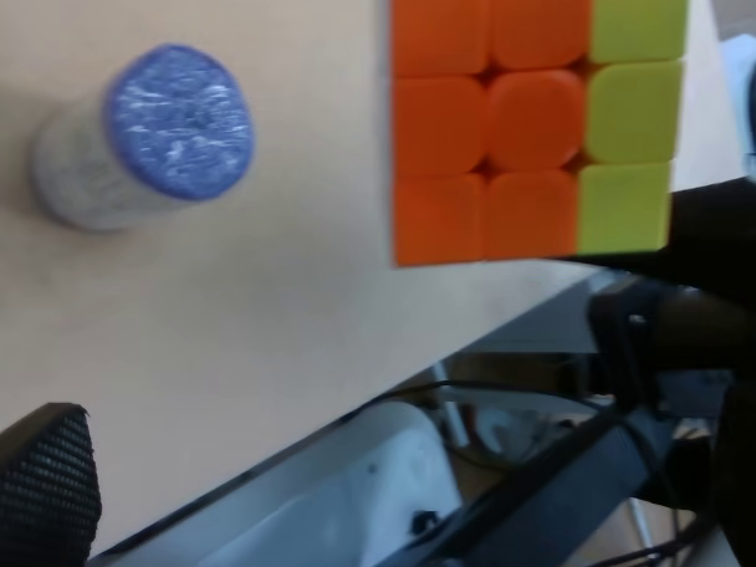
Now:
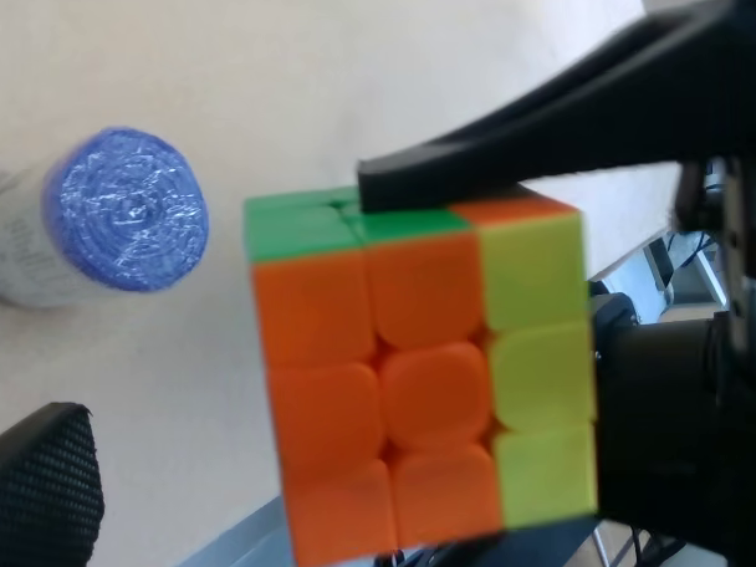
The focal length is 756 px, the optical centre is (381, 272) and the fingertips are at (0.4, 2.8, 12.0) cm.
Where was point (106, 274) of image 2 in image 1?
[155, 178]
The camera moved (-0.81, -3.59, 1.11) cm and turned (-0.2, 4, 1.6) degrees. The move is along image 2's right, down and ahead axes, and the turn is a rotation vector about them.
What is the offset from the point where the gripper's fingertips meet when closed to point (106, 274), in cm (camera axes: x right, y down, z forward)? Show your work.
Match in image 1: (155, 178)
Lens distortion: small
With the camera's turn undone = (155, 178) rotated by (0.2, -4, -1.6) degrees = (93, 180)
Shift in y = 180 - 274 = -94 px
Pixels from centre = 180 - 272 = -92 px
Depth = (focal length · move down - pixels from centre · move ahead) / shift = (756 · (-3.59) - (-92) · 1.11) / (-94) = (-2714.04 - (-102.12)) / (-94) = -2611.92 / (-94) = 27.8 cm
Right of the camera = (x - centre x) · depth / focal length = (106 - 381) · 27.8 / 756 = -10.1 cm
Down from the camera = (y - centre y) · depth / focal length = (274 - 272) · 27.8 / 756 = 0.1 cm
Offset = (right, down, depth) - fingertips = (-10.1, 0.1, 27.8) - (0.4, 2.8, 12.0) = (-10.5, -2.7, 15.8) cm
Between the fingers? no
